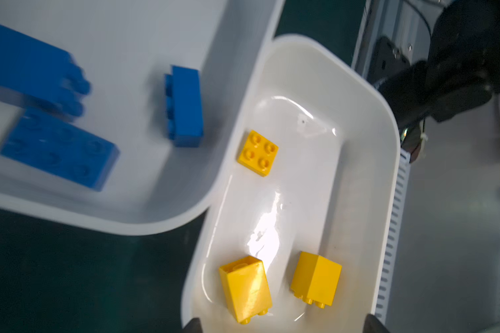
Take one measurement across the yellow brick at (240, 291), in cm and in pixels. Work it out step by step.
Physical size ~ 3.4 cm
Endpoints: (225, 295), (267, 284)
Apparent size = sqrt((267 - 225)**2 + (295 - 284)**2) = 43 px
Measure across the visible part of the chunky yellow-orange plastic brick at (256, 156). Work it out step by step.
Physical size ~ 3.1 cm
Endpoints: (250, 168), (267, 139)
Apparent size = sqrt((267 - 250)**2 + (168 - 139)**2) = 34 px
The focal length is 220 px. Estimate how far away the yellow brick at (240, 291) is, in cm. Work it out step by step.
Distance = focal length * physical size / apparent size = 220 * 3.4 / 43 = 17.4 cm
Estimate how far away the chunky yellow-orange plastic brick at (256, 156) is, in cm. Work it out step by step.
Distance = focal length * physical size / apparent size = 220 * 3.1 / 34 = 20.1 cm
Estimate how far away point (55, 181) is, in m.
0.14
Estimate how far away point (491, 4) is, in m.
0.20
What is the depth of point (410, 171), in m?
0.34
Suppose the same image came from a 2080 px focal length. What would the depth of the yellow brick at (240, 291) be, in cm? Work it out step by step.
Distance = focal length * physical size / apparent size = 2080 * 3.4 / 43 = 164.5 cm
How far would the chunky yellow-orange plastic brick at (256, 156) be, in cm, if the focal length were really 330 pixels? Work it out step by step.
Distance = focal length * physical size / apparent size = 330 * 3.1 / 34 = 30.1 cm
